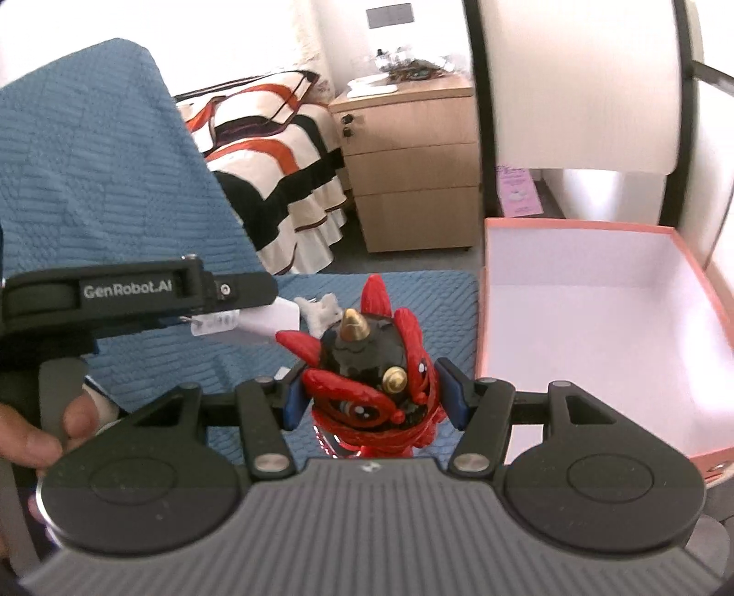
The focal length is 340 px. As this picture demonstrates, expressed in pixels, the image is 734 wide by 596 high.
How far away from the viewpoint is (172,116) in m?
0.399

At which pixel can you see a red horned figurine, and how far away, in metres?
(367, 376), 0.111 metres

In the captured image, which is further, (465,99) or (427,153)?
(427,153)

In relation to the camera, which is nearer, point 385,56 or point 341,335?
point 341,335

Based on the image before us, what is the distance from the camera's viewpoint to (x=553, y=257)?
0.448 m

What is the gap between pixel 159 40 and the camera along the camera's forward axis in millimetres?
960

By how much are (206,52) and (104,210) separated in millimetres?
1159

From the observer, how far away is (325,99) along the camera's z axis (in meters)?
1.147

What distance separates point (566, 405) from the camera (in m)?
0.074

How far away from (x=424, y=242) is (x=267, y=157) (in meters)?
0.634

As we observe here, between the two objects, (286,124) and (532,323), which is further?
(286,124)

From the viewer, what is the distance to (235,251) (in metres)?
0.541

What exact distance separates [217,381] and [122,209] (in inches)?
11.24

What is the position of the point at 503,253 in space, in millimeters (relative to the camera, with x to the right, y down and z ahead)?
(184, -46, 462)

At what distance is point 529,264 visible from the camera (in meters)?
0.466

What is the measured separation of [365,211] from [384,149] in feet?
0.787

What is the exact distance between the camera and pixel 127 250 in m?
0.351

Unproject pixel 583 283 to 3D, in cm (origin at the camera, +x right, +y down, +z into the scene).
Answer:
(32.6, -0.3, 46.1)
